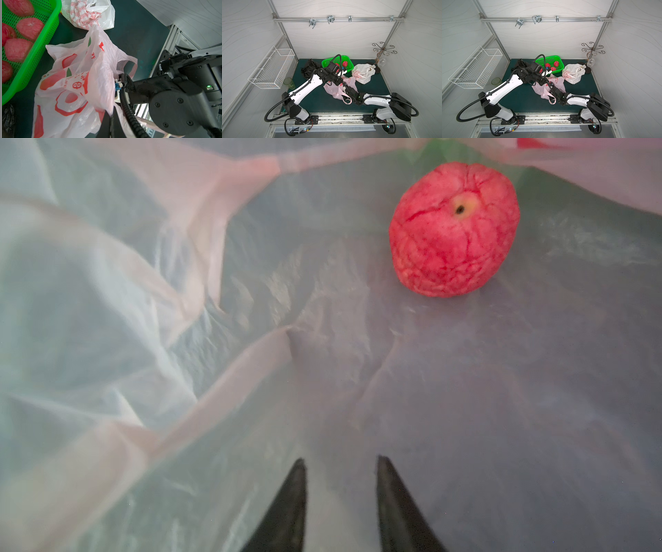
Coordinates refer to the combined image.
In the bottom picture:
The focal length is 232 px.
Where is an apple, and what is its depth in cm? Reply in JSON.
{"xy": [454, 230], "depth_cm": 13.0}
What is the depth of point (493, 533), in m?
0.125
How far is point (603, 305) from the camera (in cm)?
14.4
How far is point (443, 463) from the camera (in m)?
0.142
